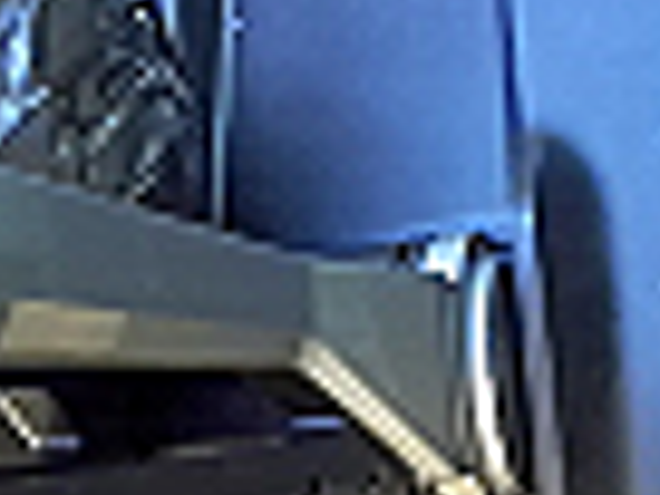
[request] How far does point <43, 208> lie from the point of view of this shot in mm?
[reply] 186 mm.
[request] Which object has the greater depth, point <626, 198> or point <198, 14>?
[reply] Point <198, 14>.
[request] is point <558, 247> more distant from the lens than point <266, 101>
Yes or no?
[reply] No.
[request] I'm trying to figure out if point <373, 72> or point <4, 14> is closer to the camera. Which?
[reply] Point <4, 14>.
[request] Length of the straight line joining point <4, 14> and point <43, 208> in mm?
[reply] 169 mm.
